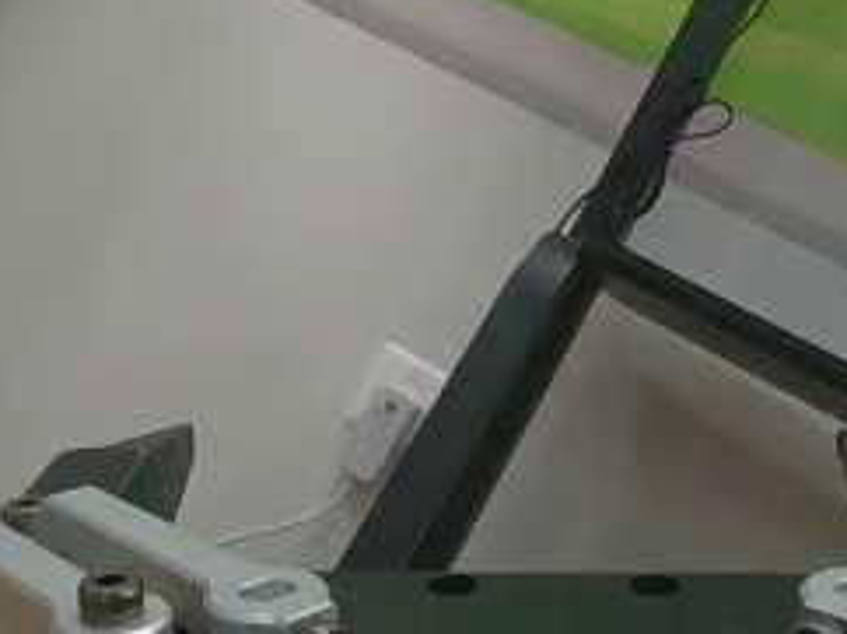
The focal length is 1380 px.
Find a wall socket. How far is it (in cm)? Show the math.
Pixel: (379, 425)
Opposite edges: (351, 477), (417, 358)
Size in pixels = sqrt((417 - 351)^2 + (477 - 358)^2) = 136 px
Actual size ≈ 12.4 cm
Distance = focal length * actual size / size in pixels = 1380 * 12.4 / 136 = 125.8 cm
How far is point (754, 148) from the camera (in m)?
1.269
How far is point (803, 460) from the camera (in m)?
1.205
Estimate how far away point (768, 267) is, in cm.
124.4
